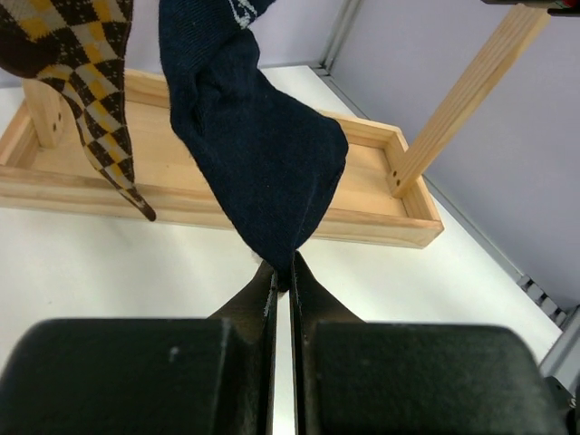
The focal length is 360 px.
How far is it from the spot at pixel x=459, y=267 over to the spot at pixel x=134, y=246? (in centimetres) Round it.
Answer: Best guess: 47 cm.
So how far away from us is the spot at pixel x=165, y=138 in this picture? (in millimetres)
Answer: About 517 mm from the camera.
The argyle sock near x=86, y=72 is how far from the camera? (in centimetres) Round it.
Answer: Approximately 24 cm.
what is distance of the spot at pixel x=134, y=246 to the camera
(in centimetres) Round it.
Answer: That's 41 cm.
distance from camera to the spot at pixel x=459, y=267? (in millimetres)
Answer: Its depth is about 557 mm.
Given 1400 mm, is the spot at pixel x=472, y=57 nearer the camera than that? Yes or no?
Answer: yes
